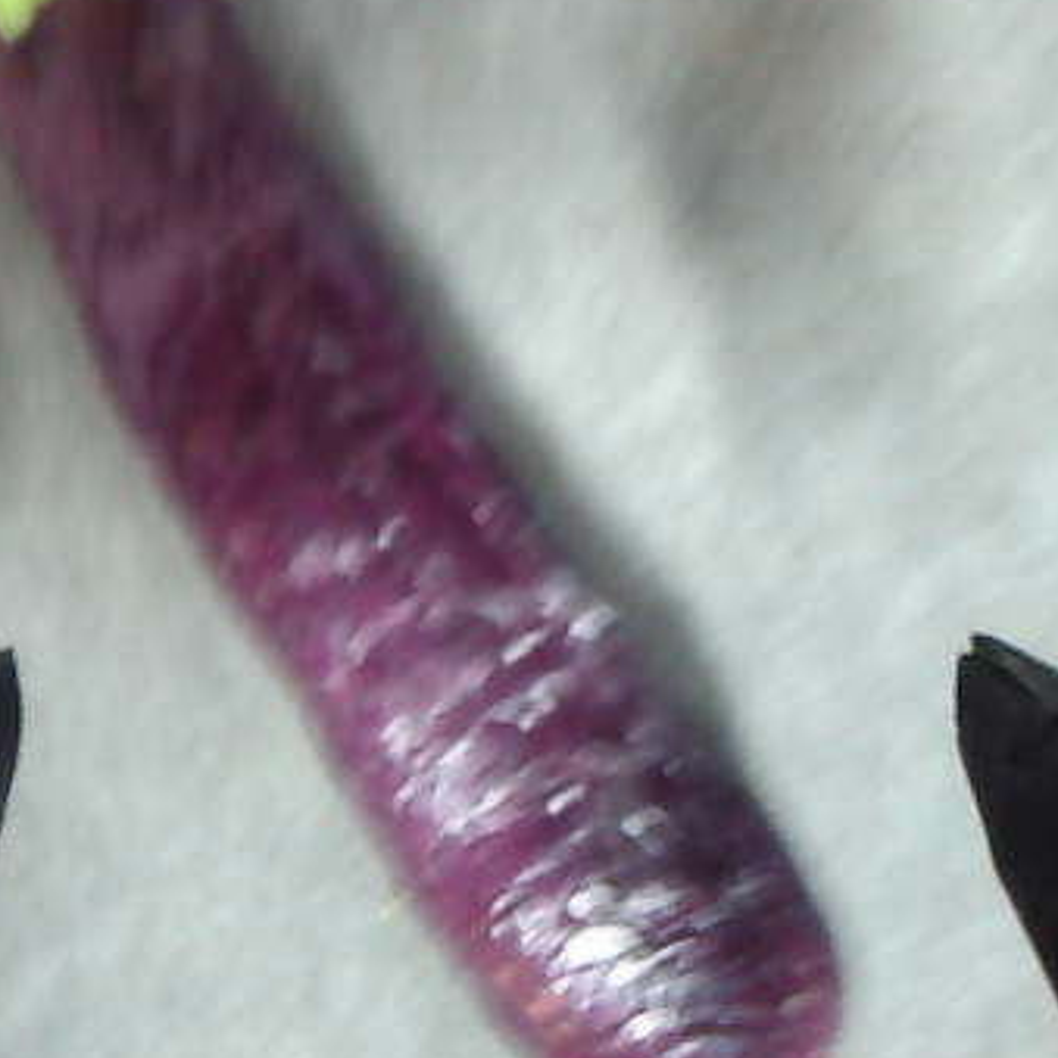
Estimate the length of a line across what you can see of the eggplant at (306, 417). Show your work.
Actual size ≈ 3.1 cm
Edge pixels: (180, 500), (422, 341)
Size in the image = √((422 − 180)² + (500 − 341)²) = 290 px
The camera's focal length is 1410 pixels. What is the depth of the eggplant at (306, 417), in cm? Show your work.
Depth = focal length × actual size ÷ size in the image = 1410 × 3.1 ÷ 290 = 15.1 cm
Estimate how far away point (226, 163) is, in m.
0.145
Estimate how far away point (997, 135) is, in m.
0.192
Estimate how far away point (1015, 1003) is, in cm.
20.4
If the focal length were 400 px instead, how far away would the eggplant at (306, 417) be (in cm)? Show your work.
Depth = focal length × actual size ÷ size in the image = 400 × 3.1 ÷ 290 = 4.3 cm
